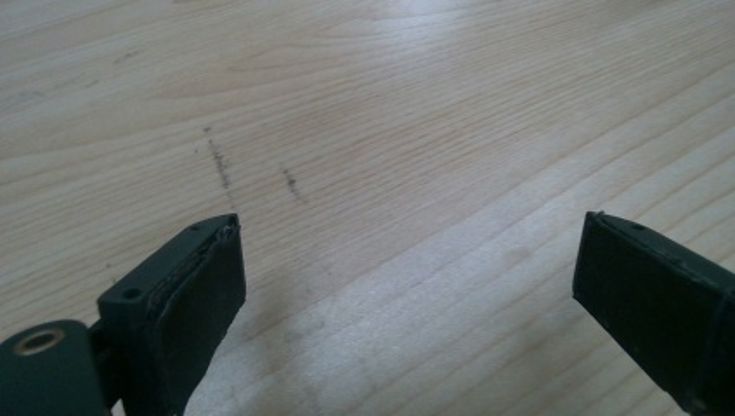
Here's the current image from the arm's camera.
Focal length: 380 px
[request] What's the range from the camera to point (245, 212)?
[reply] about 5.1 inches
[request] What's the range from the camera to point (293, 139)?
[reply] about 5.6 inches
[request] What's the range from the camera to point (574, 33)?
[reply] about 6.5 inches
[request] What's the range from the camera to point (588, 101)?
[reply] about 5.8 inches
[request] What's the range from the camera to point (578, 311)?
[reply] about 4.4 inches
[request] What's the range from the camera to point (123, 158)?
[reply] about 5.5 inches
[request] how far between point (123, 158) and point (439, 42)
[reply] about 5.4 inches
[request] Find the depth of point (439, 42).
[reply] about 6.5 inches
